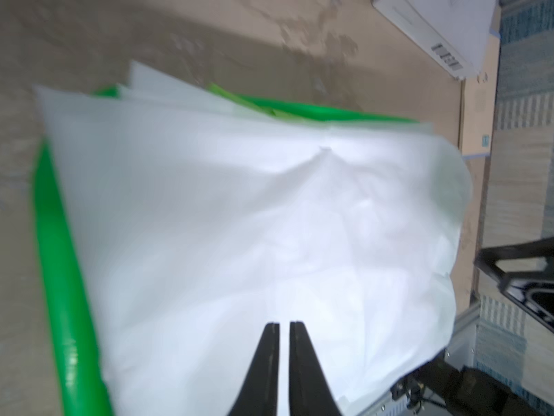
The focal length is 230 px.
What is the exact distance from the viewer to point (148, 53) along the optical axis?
20.9 cm

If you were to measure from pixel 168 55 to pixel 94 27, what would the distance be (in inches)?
2.07

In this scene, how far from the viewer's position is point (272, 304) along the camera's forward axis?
0.545 ft

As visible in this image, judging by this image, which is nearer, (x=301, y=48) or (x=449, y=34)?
(x=301, y=48)

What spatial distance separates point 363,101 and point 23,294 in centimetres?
41.1

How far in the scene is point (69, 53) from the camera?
187mm

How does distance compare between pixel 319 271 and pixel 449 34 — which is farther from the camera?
pixel 449 34

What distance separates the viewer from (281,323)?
171 mm

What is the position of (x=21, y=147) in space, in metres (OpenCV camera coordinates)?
(-0.188, -0.042, 0.183)

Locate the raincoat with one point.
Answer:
[253,216]

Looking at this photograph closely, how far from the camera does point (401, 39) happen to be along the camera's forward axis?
1.167 feet

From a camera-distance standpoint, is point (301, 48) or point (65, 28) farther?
point (301, 48)

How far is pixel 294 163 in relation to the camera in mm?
153

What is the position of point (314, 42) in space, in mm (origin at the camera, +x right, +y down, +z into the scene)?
(48, -194, 284)

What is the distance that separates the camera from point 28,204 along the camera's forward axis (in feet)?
0.617

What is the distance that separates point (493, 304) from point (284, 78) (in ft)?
2.614

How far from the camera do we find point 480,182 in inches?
21.97

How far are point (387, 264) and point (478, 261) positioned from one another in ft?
0.239
